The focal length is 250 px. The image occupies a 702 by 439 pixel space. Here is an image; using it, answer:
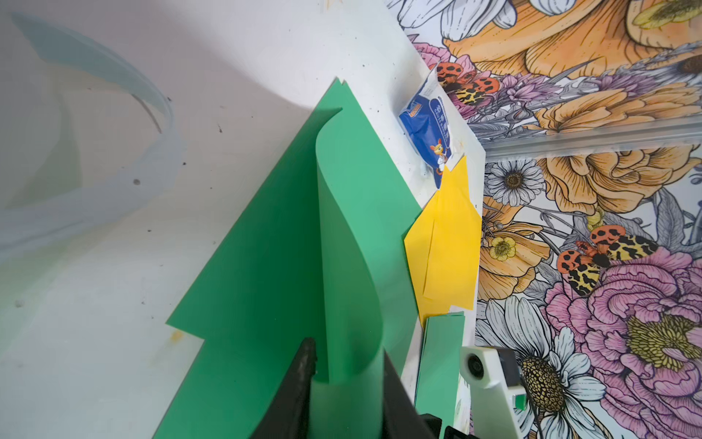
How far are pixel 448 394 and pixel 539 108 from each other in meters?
0.534

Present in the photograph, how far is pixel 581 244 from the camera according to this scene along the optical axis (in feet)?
1.787

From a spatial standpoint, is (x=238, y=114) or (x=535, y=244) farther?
(x=535, y=244)

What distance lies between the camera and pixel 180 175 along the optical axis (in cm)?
13.3

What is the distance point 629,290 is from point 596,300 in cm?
5.5

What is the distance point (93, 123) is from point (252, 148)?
74 mm

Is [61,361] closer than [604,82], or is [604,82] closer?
[61,361]

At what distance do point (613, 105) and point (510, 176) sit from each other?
9.10 inches

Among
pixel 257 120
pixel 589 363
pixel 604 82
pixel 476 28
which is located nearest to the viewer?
pixel 257 120

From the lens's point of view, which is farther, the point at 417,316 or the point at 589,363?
the point at 589,363

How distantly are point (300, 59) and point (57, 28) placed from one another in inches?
5.13

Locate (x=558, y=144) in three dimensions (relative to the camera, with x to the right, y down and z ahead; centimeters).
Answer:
(49.5, -14.6, 56.5)

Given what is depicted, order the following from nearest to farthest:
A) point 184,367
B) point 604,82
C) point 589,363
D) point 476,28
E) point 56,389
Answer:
1. point 56,389
2. point 184,367
3. point 476,28
4. point 604,82
5. point 589,363

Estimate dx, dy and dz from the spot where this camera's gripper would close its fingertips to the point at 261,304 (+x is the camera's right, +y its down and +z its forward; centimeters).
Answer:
(-5.6, 0.9, 7.5)

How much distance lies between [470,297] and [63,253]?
0.636 metres

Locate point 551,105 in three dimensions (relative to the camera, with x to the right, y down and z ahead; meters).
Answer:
(0.384, -0.186, 0.455)

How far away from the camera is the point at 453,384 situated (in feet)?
1.582

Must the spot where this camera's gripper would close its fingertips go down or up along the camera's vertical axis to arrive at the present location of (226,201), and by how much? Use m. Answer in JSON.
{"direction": "up", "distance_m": 0.057}

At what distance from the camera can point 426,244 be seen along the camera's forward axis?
1.217 feet

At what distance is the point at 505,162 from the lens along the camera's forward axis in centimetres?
65.7

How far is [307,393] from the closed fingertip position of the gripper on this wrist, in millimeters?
27

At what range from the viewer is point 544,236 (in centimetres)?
58.8

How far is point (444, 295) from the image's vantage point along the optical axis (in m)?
0.435

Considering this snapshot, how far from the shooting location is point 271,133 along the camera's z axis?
0.173m

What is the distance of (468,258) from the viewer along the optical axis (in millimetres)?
541

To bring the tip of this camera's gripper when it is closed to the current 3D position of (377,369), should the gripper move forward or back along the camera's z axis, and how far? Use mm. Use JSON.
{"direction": "back", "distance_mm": 28}

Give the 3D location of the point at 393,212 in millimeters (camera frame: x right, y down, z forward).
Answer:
(61, -1, 298)
